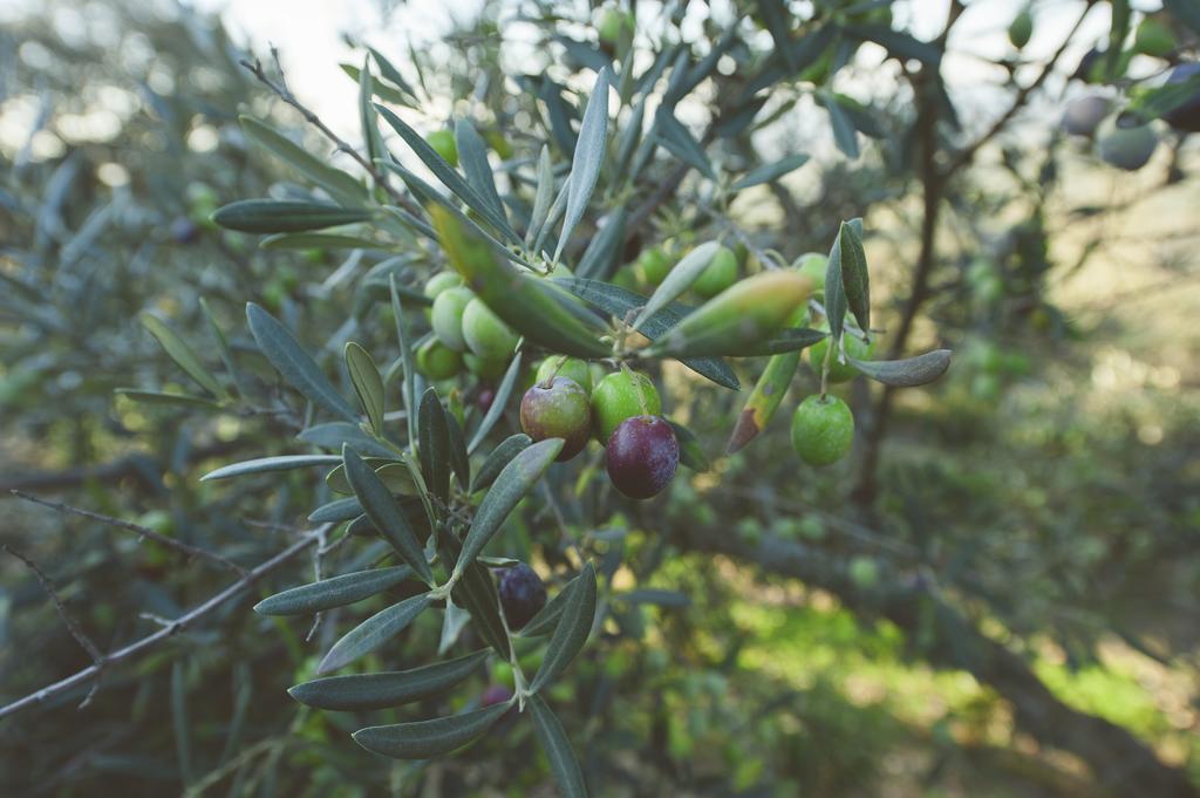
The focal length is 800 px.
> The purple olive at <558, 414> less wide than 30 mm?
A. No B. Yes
B.
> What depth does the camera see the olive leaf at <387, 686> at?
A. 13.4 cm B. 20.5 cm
B.
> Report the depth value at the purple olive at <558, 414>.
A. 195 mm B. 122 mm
A.
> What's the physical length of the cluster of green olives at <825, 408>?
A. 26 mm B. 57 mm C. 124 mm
B.
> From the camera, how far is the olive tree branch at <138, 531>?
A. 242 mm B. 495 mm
A.
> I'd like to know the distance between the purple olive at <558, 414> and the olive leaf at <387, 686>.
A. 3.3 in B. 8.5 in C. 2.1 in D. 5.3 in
A.
